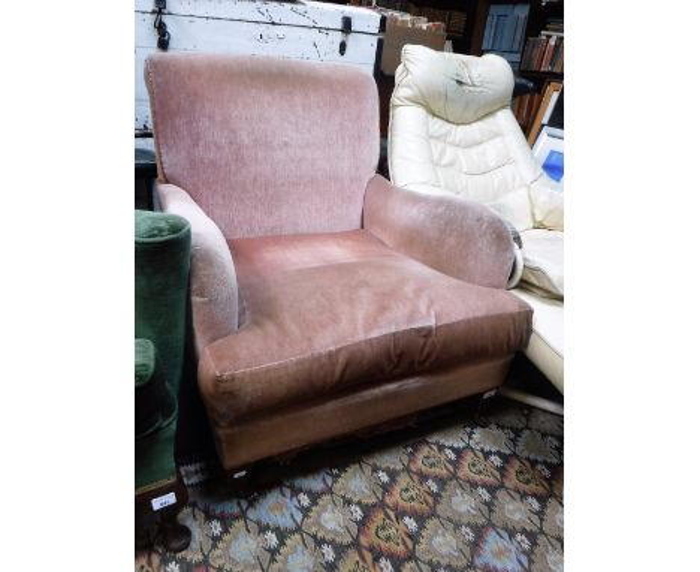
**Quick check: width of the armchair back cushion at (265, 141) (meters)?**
0.594 m

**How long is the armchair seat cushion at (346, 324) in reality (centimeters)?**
66.2 cm

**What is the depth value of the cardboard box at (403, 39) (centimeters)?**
218.4 cm

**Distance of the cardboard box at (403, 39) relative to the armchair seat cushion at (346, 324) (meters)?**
1.416 m

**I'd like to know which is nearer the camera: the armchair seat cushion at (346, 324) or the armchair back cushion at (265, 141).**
The armchair seat cushion

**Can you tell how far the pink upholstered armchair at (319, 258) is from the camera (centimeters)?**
146.7 cm

